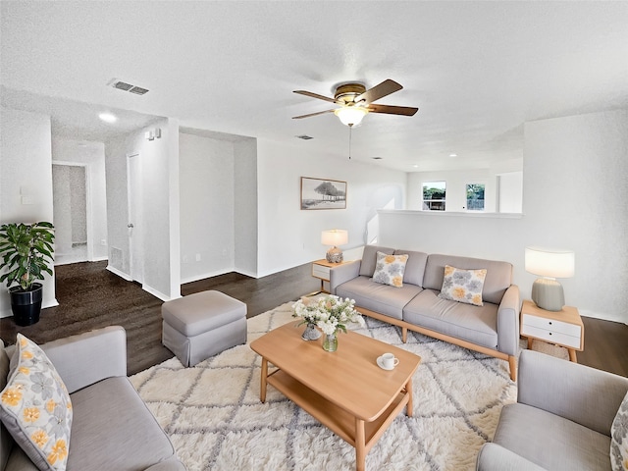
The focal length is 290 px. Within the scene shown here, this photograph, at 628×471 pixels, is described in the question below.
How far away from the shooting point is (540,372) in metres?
1.46

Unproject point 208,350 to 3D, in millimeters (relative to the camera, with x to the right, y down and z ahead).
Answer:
(-930, 1016, 2559)

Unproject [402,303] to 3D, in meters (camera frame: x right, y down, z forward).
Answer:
(0.89, 0.68, 2.92)

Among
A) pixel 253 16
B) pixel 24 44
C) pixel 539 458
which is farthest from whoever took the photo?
pixel 24 44

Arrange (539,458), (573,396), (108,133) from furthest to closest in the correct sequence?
(108,133)
(573,396)
(539,458)

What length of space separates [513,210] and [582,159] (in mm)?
5563

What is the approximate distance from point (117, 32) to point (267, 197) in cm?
348

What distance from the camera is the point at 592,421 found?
132 cm

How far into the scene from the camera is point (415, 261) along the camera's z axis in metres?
3.42

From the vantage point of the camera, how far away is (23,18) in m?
1.74

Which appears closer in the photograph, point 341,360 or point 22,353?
point 22,353

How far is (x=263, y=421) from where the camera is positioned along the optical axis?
1.87m

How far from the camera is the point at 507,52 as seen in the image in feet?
6.77

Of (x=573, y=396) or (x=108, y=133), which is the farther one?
(x=108, y=133)

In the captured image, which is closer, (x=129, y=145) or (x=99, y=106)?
(x=99, y=106)

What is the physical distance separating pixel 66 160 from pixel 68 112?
317 centimetres

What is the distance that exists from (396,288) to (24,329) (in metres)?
4.10

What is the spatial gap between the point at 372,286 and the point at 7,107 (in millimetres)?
4670

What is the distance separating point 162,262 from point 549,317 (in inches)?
175

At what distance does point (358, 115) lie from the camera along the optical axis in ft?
8.84

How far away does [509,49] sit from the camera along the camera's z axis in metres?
2.02

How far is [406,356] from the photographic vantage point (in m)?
1.95

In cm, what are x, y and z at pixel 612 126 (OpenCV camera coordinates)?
(342, -125, 332)
